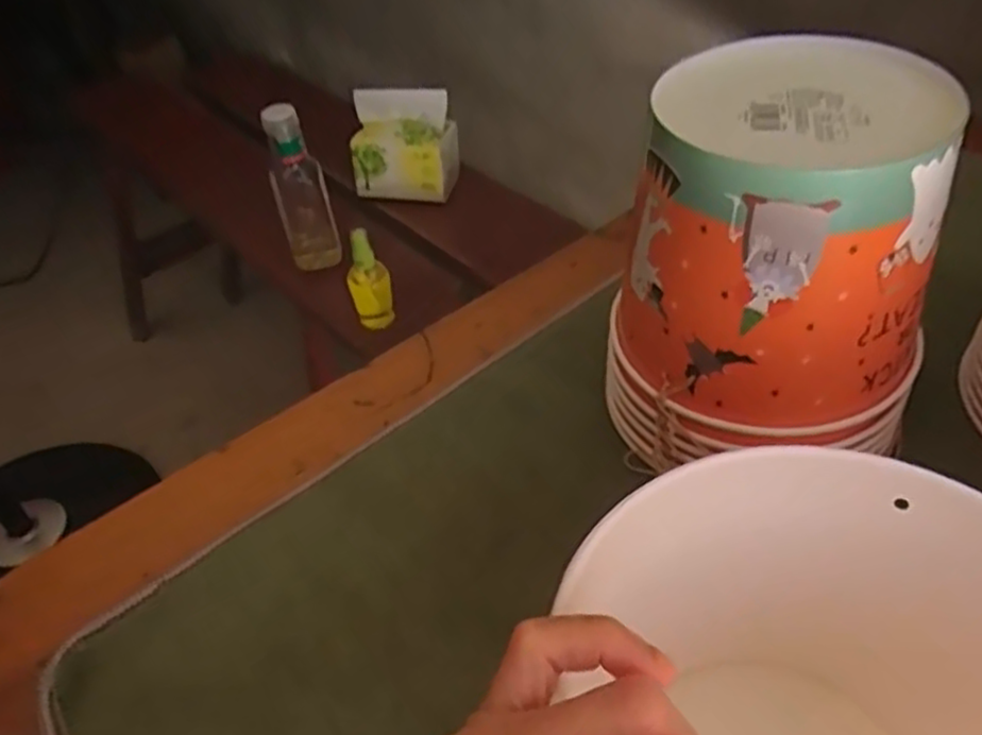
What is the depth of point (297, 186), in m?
0.933
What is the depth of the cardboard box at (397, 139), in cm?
110.3
